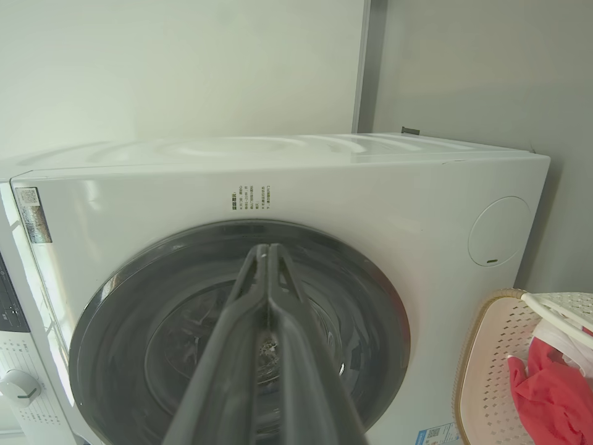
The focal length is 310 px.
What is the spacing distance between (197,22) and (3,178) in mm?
694

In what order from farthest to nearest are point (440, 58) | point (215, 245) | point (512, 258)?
point (440, 58), point (512, 258), point (215, 245)

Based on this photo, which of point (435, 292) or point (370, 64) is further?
point (370, 64)

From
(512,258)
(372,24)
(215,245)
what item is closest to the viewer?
(215,245)

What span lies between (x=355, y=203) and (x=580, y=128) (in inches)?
13.15

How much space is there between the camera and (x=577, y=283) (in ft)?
1.44

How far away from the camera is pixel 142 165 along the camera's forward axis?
370mm

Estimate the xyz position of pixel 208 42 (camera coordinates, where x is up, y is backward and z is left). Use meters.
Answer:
(0.495, -0.860, 0.243)

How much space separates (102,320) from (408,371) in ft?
1.60

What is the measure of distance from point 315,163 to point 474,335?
34.4cm

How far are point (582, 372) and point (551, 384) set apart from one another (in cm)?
3.7

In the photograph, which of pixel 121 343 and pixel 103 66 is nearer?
pixel 121 343

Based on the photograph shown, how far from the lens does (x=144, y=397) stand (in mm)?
433

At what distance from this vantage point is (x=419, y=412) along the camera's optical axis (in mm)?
556

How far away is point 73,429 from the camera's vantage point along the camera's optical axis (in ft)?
1.54

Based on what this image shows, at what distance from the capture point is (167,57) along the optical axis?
85.0 cm

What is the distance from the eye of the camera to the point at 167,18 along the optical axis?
820mm

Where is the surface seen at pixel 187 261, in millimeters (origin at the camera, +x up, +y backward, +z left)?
(-49, -378, 138)

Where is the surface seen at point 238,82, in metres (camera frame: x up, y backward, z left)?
(0.406, -0.910, 0.170)

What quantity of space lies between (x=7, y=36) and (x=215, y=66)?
534 mm

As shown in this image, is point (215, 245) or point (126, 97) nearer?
point (215, 245)

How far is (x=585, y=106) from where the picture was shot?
1.402ft

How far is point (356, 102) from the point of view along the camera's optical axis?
1.01m
